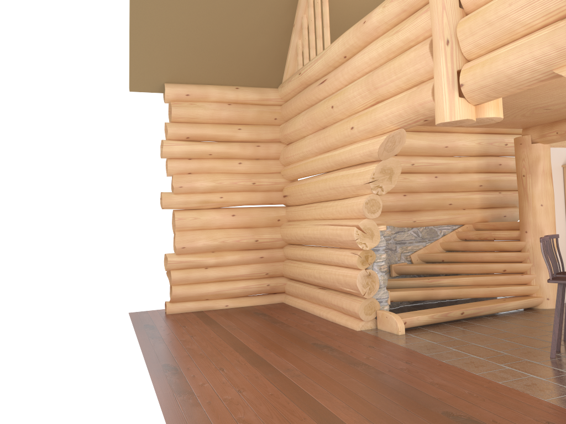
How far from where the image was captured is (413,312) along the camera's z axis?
24.0 feet

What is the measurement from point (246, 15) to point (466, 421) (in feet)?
25.1

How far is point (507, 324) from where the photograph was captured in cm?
710

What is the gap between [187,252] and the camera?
933 cm

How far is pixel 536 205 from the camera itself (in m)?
8.21

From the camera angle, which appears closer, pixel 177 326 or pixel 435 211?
pixel 177 326

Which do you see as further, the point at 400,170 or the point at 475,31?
the point at 400,170

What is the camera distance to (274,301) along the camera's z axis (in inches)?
391

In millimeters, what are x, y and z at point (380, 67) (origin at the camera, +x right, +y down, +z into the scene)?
(1275, -1900, 6442)

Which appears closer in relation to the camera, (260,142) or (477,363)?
(477,363)

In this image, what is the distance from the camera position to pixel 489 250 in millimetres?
8764

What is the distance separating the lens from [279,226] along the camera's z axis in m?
10.1

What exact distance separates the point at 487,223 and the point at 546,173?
143 centimetres

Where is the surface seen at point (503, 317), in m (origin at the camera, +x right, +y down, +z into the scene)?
(3.40, 1.63, 7.56)

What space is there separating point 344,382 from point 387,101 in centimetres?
351

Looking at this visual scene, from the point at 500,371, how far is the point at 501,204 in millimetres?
5417

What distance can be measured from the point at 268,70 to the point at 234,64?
2.40 ft

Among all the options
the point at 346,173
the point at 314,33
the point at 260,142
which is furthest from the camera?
the point at 260,142

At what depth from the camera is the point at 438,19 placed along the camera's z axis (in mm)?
5138

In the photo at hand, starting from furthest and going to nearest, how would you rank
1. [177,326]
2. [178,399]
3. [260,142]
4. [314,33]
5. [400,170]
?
1. [260,142]
2. [314,33]
3. [177,326]
4. [400,170]
5. [178,399]

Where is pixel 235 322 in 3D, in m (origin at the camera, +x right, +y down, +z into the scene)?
(-0.79, 1.84, 8.19)

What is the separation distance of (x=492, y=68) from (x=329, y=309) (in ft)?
15.8

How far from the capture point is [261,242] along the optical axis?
32.1 ft
